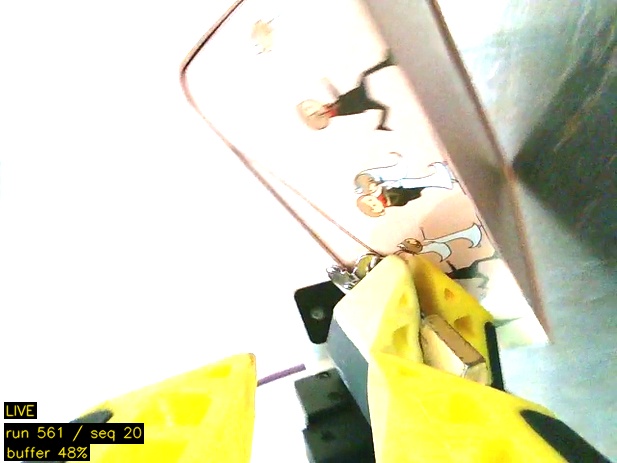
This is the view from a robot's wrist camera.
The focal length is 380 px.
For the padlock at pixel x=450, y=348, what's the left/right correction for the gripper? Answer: Right: 4.6 cm
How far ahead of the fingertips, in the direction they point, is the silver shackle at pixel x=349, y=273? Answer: Roughly 9.1 cm
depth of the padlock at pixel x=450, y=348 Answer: Roughly 12.6 cm
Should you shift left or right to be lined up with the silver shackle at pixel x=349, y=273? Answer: Right
